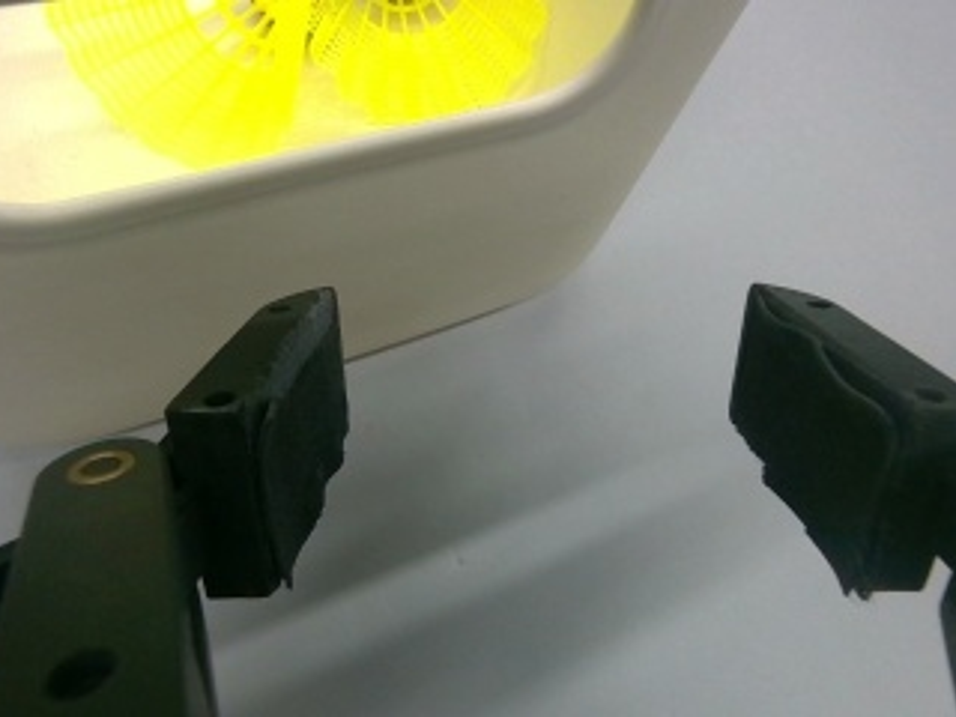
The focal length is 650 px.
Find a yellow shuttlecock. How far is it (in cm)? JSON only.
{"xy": [428, 58], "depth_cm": 20.3}
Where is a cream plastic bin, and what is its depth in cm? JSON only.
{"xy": [70, 261], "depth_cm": 8.6}
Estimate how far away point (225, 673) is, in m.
0.133
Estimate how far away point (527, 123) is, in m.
0.099
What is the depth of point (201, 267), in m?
0.100
